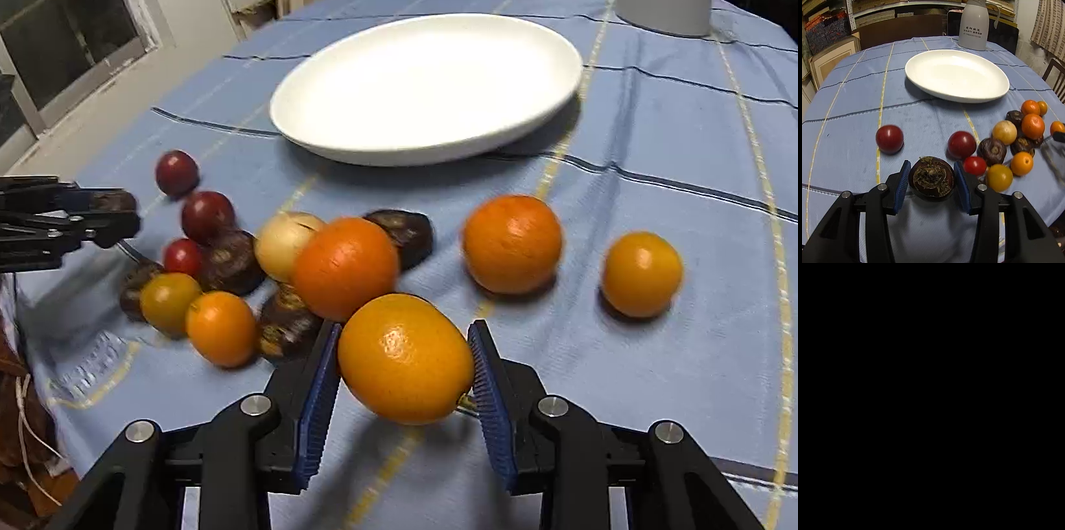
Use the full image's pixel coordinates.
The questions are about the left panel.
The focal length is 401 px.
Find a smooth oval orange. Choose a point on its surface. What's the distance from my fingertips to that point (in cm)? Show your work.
Where the fingertips would meet: pixel (410, 340), depth ≈ 12.9 cm
Smooth oval orange: pixel (406, 359), depth ≈ 9.9 cm
Forward = object depth − fingertip depth = 9.9 − 12.9 = -3.0 cm
Right of the fingertips ≈ -0.1 cm
Down from the fingertips ≈ -0.3 cm
Straight-line distance = √(forward² + right² + down²) = √((-3.0)² + (-0.1)² + (-0.3)²) = 3.0 cm
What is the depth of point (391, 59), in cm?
38.4
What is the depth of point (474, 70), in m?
0.339
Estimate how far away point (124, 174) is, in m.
0.379
